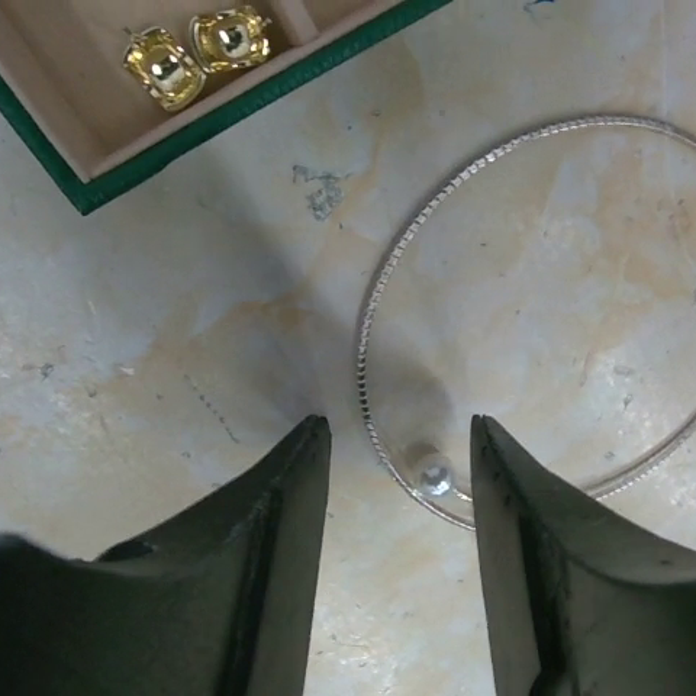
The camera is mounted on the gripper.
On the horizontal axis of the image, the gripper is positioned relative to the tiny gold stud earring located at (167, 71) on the right.
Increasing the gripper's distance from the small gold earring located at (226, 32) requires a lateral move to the right.
